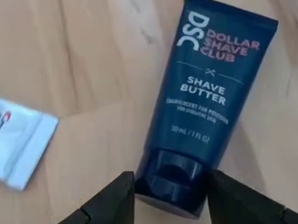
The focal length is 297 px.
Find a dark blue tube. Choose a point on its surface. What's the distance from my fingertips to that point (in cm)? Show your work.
Where the fingertips would meet: at (169, 183), depth ≈ 10.9 cm
Dark blue tube: at (208, 95), depth ≈ 11.6 cm
Forward = object depth − fingertip depth = 11.6 − 10.9 = 0.7 cm
Right of the fingertips ≈ 1.6 cm
Down from the fingertips ≈ -3.3 cm
Straight-line distance = √(forward² + right² + down²) = √(0.7² + 1.6² + (-3.3)²) = 3.7 cm
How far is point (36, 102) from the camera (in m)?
0.145
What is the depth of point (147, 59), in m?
0.149
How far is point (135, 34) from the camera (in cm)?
15.3
